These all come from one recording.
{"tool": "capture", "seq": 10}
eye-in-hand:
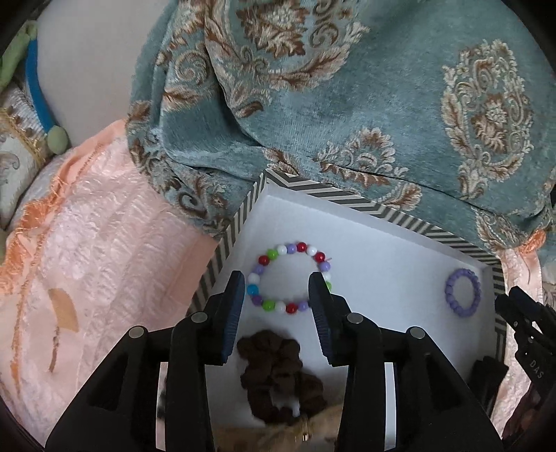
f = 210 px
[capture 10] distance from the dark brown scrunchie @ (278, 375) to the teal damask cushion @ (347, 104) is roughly 255 mm
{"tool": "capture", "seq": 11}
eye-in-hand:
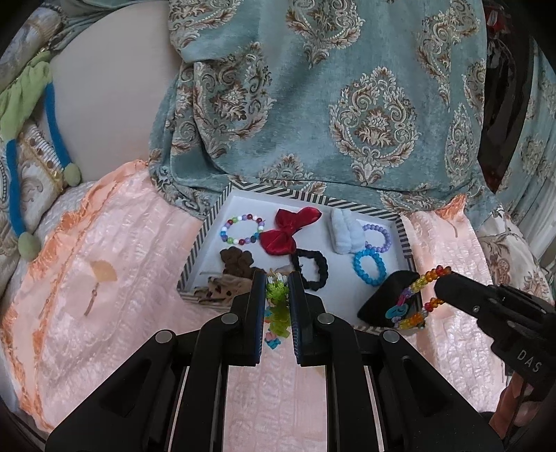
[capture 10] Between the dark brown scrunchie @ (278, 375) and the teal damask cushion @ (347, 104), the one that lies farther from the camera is the teal damask cushion.
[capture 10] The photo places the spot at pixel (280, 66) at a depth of 182 mm.
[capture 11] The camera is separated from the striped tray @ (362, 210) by 375 mm.
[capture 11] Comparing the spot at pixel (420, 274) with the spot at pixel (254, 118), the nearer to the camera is the spot at pixel (420, 274).
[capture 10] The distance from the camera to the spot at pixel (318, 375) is 137 mm.
